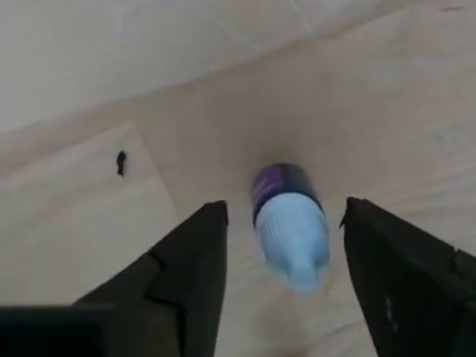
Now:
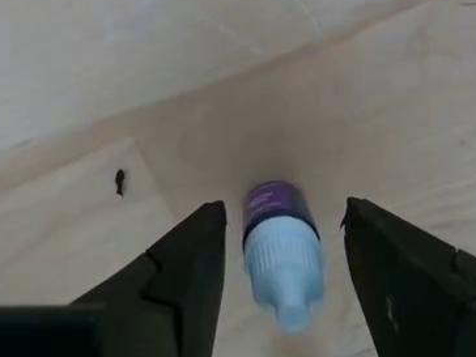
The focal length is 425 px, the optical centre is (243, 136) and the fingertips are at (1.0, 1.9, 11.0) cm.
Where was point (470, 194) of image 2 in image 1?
[448, 184]
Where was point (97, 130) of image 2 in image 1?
[101, 114]
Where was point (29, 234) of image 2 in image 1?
[35, 209]
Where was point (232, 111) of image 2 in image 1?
[230, 100]
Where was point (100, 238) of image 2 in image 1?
[101, 215]
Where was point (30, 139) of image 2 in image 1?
[40, 120]
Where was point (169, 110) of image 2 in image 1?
[169, 98]
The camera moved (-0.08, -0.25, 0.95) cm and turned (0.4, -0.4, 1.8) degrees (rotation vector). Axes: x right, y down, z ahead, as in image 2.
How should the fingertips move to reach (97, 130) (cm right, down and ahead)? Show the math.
In image 1: (101, 114)
Lens distortion: small
With the camera's turn undone = (101, 114) rotated by (-0.4, 0.4, -1.8) degrees = (104, 121)
Shift in y = 121 − 130 = -9 px, too small to triangulate
Estimated depth ≈ 11.1 cm
Right of the camera = (x − centre x) × depth / focal length = (97 − 243) × 11.1 / 425 = -3.8 cm
Down from the camera = (y − centre y) × depth / focal length = (130 − 136) × 11.1 / 425 = -0.2 cm
Offset = (right, down, depth) − fingertips = (-3.8, -0.2, 11.1) − (1.0, 1.9, 11.0) = (-4.8, -2.1, 0.1) cm
Between the fingers? no
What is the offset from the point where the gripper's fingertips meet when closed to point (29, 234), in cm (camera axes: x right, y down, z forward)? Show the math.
In image 1: (35, 209)
Lens distortion: small
With the camera's turn undone = (35, 209) rotated by (-0.4, 0.4, -1.8) degrees = (41, 218)
Shift in y = 218 − 234 = -16 px
Pixels from centre = 218 − 136 = 82 px
Depth = (focal length × move down − pixels from centre × move ahead) / shift = (425 × (-0.25) − 82 × 0.95) / (-16) = (-106.25 − 77.9) / (-16) = -184.15 / (-16) = 11.5 cm
Right of the camera = (x − centre x) × depth / focal length = (29 − 243) × 11.5 / 425 = -5.8 cm
Down from the camera = (y − centre y) × depth / focal length = (234 − 136) × 11.5 / 425 = 2.7 cm
Offset = (right, down, depth) − fingertips = (-5.8, 2.7, 11.5) − (1.0, 1.9, 11.0) = (-6.8, 0.8, 0.5) cm
Between the fingers? no
